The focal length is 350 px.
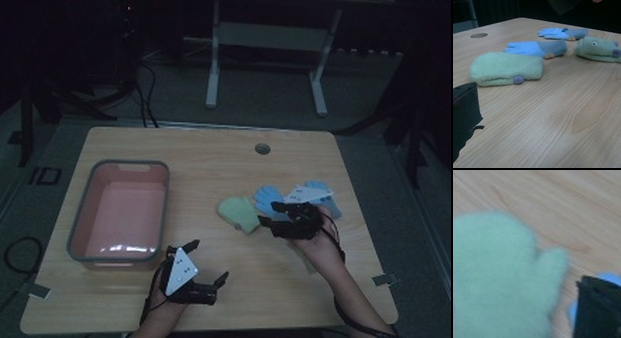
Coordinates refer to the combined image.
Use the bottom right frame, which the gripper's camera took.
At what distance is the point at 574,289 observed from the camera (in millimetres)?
242

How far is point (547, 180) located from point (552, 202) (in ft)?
0.090

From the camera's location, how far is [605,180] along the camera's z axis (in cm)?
32.1

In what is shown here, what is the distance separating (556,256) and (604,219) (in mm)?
77

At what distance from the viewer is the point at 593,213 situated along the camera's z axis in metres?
0.292

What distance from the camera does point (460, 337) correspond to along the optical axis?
7.35 inches

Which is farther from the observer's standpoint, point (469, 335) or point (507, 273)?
point (507, 273)

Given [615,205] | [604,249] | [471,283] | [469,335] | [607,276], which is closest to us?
[469,335]

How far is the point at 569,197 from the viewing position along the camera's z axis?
0.989 ft

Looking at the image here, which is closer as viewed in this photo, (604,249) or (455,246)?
(455,246)

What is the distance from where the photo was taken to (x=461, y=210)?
275 millimetres

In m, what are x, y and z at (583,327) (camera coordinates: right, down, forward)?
(0.012, 0.020, 0.097)

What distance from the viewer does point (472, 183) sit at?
29.7 centimetres

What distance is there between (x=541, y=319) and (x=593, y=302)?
0.110 meters

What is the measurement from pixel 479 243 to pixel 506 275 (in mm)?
30

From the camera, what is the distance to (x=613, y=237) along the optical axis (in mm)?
278

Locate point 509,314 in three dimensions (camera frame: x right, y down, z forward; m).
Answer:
(-0.016, 0.035, 0.196)
